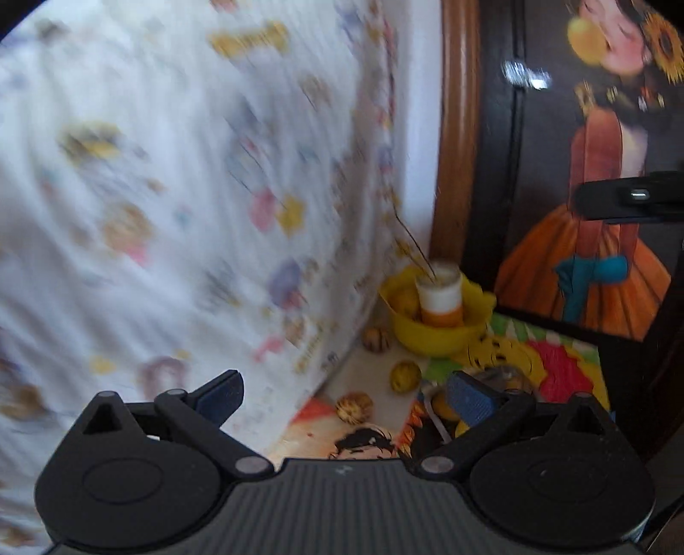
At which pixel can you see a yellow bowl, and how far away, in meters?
(437, 333), 0.506 meters

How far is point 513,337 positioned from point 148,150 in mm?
691

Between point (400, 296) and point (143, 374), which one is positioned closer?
point (143, 374)

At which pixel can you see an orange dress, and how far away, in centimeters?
[544,269], 77.3 centimeters

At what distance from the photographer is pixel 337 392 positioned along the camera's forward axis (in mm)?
503

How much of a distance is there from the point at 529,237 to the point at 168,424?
2.961 feet

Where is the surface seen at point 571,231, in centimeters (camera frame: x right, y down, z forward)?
(61.6, -17.6, 68.8)

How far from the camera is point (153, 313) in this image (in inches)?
6.22

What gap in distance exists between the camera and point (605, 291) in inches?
27.70

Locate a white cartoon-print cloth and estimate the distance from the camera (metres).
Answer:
(171, 192), 0.154 metres

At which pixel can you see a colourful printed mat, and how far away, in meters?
(551, 363), 0.540 meters

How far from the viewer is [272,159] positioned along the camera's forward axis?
0.683 ft

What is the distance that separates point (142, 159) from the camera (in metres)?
0.135

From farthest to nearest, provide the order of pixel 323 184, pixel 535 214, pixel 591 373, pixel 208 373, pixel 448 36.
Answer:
pixel 535 214, pixel 591 373, pixel 448 36, pixel 323 184, pixel 208 373

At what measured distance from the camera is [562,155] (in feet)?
2.002

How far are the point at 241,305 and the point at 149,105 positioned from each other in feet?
0.484

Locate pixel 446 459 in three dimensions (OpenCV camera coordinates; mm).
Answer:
(22, 36, 61)

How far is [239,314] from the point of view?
216mm

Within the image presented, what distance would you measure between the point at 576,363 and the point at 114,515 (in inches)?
28.90

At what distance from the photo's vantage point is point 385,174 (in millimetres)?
451

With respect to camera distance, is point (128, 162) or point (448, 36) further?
point (448, 36)
